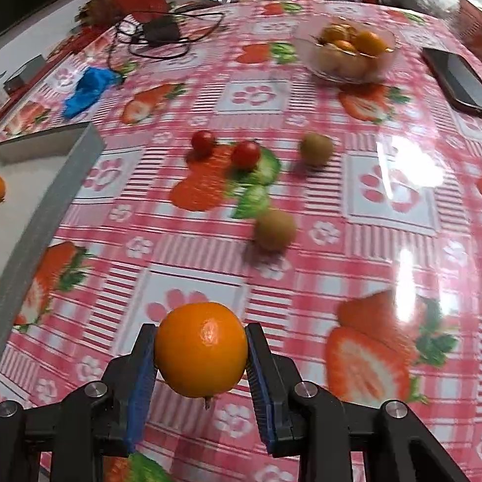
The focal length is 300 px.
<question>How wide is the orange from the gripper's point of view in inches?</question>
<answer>About 1.3 in</answer>
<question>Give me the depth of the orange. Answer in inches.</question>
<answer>About 3.7 in</answer>
